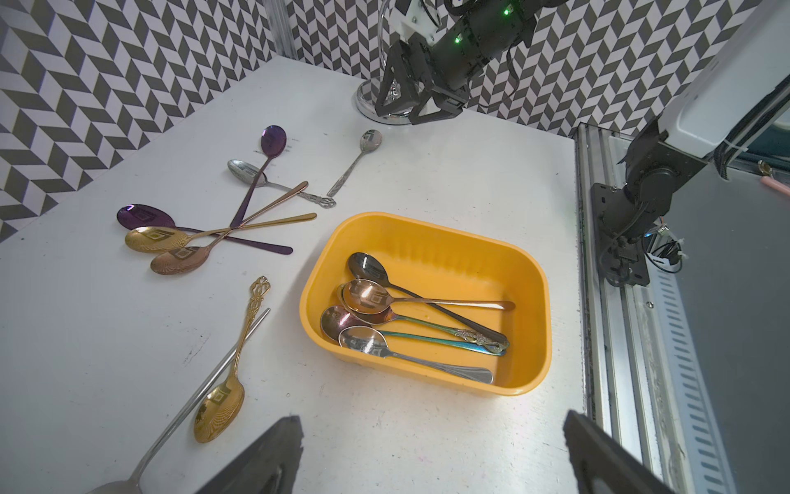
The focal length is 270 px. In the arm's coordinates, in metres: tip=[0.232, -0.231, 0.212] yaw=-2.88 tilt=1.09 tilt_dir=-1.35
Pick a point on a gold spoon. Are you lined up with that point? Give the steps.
Gold spoon: pixel (220, 407)
Where the gripper would land if it went straight down: (399, 454)
Offset right in the picture ~ -0.164 m
Offset up in the picture ~ 0.032 m
Picture right, in the arm's axes = (cos(yaw), sin(yaw)) = (cos(-2.88), sin(-2.88)) = (-0.966, -0.259)
Picture up, in the arm's axes = (-sin(yaw), cos(yaw)) = (0.259, -0.966)
Move = offset right * picture right + offset up * picture up = -0.164 * (-0.966, -0.259) + 0.032 * (0.259, -0.966) = (0.167, 0.012) m
New position = tip + move = (0.232, -0.231) + (0.167, 0.012) = (0.399, -0.219) m
Length of the move = sqrt(0.167**2 + 0.012**2) = 0.167 m
Lined up (within 0.02 m)? 0.167 >= 0.02, so no
